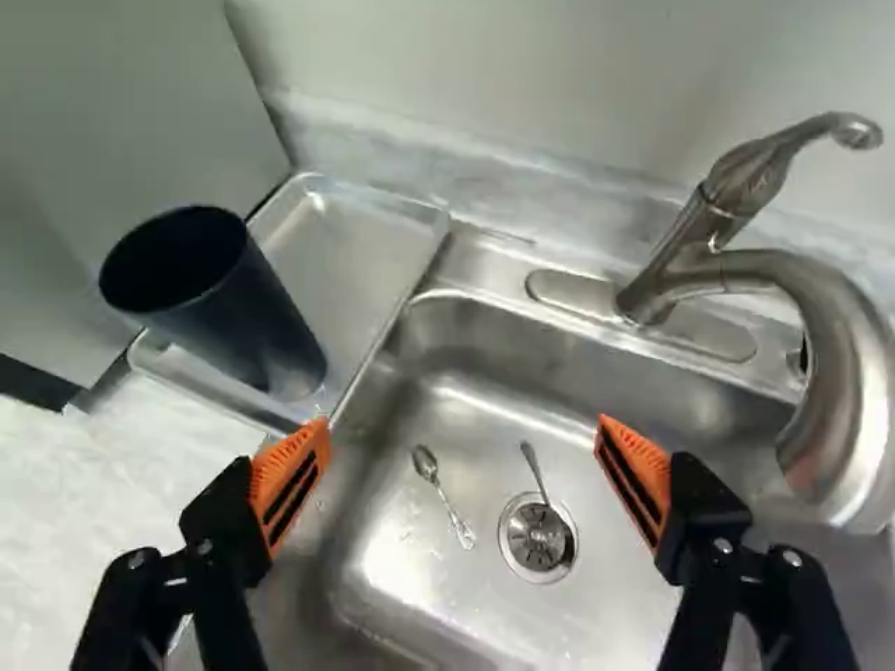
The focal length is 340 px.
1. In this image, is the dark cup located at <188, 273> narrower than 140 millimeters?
yes
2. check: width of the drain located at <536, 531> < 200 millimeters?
yes
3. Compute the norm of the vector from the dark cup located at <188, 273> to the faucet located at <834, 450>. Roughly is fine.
~390 millimeters
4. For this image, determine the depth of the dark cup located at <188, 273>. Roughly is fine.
~242 millimeters
